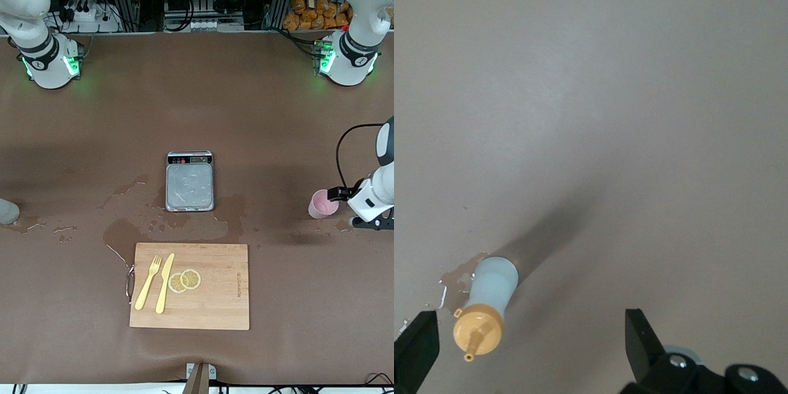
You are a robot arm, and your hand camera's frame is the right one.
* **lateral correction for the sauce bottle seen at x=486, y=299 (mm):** left by 69
